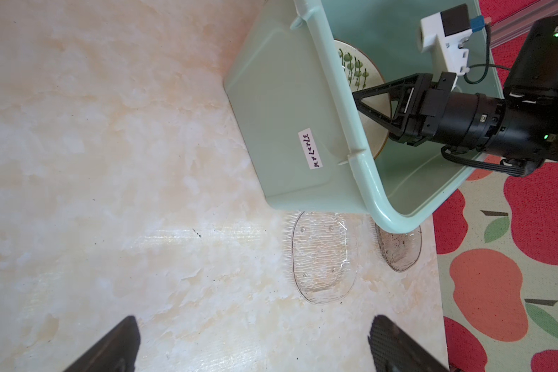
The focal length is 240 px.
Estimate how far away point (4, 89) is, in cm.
22.9
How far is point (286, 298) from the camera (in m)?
0.357
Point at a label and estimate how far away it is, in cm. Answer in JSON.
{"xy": [311, 148], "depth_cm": 23.5}
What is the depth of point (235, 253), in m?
0.324
